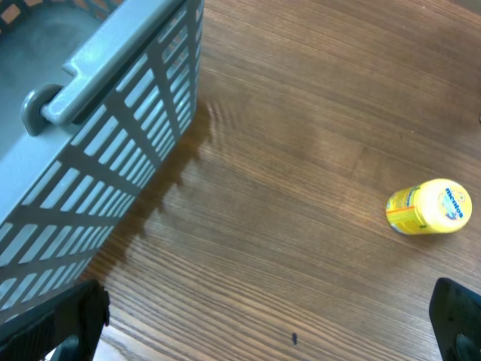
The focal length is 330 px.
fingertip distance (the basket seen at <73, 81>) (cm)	10.3
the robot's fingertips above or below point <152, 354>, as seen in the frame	above
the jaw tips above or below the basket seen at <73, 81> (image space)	below
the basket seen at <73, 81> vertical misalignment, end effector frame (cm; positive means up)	5.3
